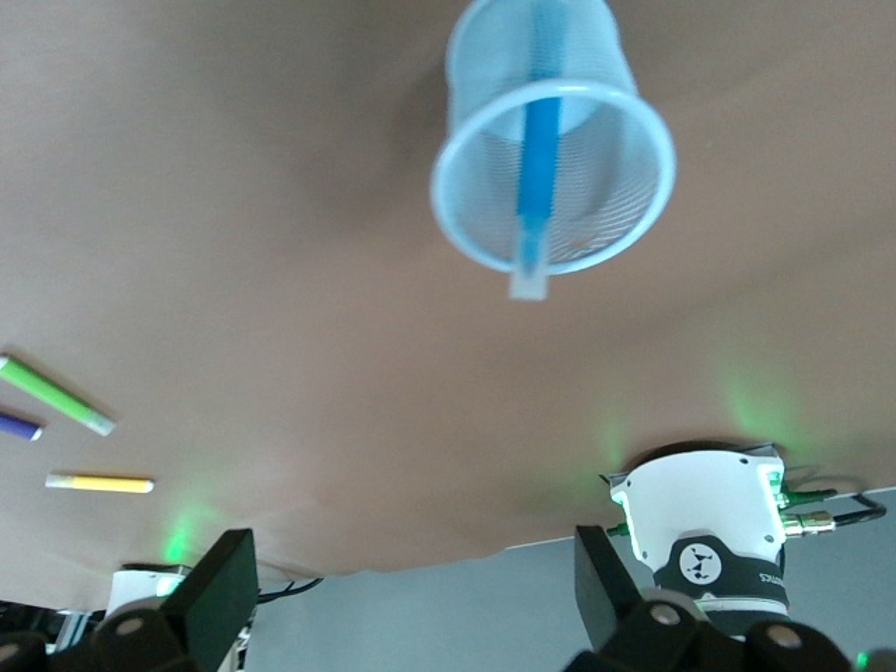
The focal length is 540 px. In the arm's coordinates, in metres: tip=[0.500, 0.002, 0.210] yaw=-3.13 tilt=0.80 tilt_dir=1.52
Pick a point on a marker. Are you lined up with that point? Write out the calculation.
Marker: at (542, 168)
Where the gripper would land, going straight down: (451, 136)
Gap right in the picture ≈ 0.042 m
Gap up in the picture ≈ 0.026 m, after correcting for the viewing angle (in raw pixels, the point is below the landing spot)
Picture right, in the arm's axes = (cos(yaw), sin(yaw)) = (cos(-3.13), sin(-3.13)) = (-1.000, -0.012)
Picture up, in the arm's axes = (-sin(yaw), cos(yaw)) = (0.012, -1.000)
Move = gap right × picture right + gap up × picture up = 0.042 × (-1.000, -0.012) + 0.026 × (0.012, -1.000) = (-0.042, -0.027) m
Target = tip + move = (0.500, 0.002) + (-0.042, -0.027) = (0.458, -0.025) m
Length of the move = √((-0.042)² + (-0.027)²) = 0.050 m
Lined up (within 0.02 m)? 0.050 ≥ 0.02, so no
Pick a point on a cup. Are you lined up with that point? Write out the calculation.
Cup: at (623, 147)
Where the gripper would land, going straight down: (451, 136)
Gap right in the picture ≈ 0.077 m
Gap up in the picture ≈ 0.031 m, after correcting for the viewing angle (in raw pixels, the point is below the landing spot)
Picture right, in the arm's axes = (cos(yaw), sin(yaw)) = (cos(-3.13), sin(-3.13)) = (-1.000, -0.012)
Picture up, in the arm's axes = (-sin(yaw), cos(yaw)) = (0.012, -1.000)
Move = gap right × picture right + gap up × picture up = 0.077 × (-1.000, -0.012) + 0.031 × (0.012, -1.000) = (-0.077, -0.032) m
Target = tip + move = (0.500, 0.002) + (-0.077, -0.032) = (0.423, -0.030) m
Length of the move = √((-0.077)² + (-0.032)²) = 0.083 m
Lined up (within 0.02 m)? 0.083 ≥ 0.02, so no
